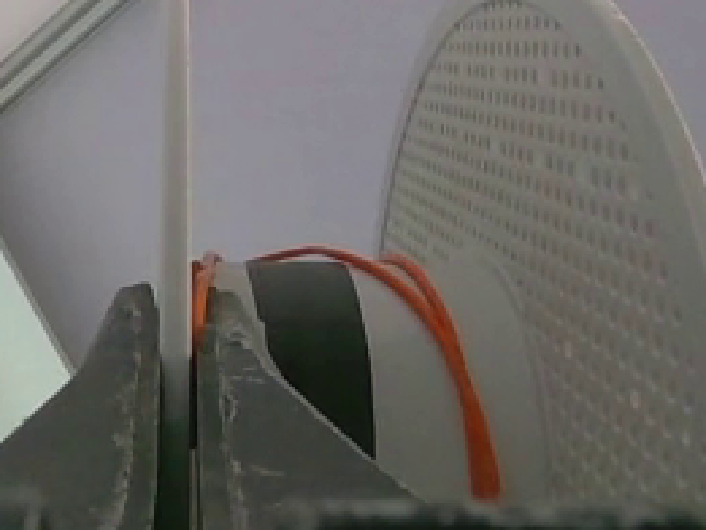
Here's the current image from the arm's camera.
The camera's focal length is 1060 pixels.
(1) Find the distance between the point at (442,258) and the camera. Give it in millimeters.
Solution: The depth is 208 mm.
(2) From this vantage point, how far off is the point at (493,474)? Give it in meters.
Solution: Somewhere near 0.176 m.
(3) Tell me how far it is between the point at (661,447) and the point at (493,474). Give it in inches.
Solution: Best guess: 1.6 in.
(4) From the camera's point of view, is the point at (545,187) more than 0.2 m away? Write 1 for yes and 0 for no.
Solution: 0
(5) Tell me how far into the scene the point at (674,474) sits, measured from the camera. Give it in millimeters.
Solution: Roughly 138 mm from the viewpoint.
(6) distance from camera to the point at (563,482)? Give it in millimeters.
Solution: That's 166 mm.
